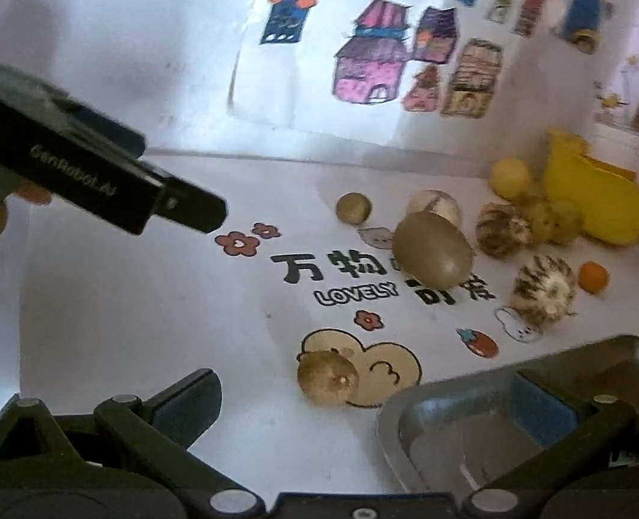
Q1. The spot at (417, 217) from the lone brown fruit near (327, 378), distance? (in cm)
A1. About 16.3 centimeters

Q2. Depth comparison between the spot at (139, 365) and the spot at (353, 351): which is farther?
A2. The spot at (353, 351)

Q3. How far into the scene is the tray near (419, 420), counting from the camera? (in cm)
A3. About 21.2 centimeters

Q4. Tell me the distance from the viewpoint to the spot at (94, 56). (in cm)
A4. About 31.3 centimeters

Q5. Compare the lone brown fruit near (327, 378) with the spot at (417, 217): which one is closer to the camera?
A5. The lone brown fruit near (327, 378)

Q6. What's the extra depth of the spot at (638, 213) beyond the spot at (470, 357)? (in cm)
A6. About 18.3 centimeters

Q7. Find the depth of the spot at (314, 444). (in cm)
A7. About 19.4 centimeters

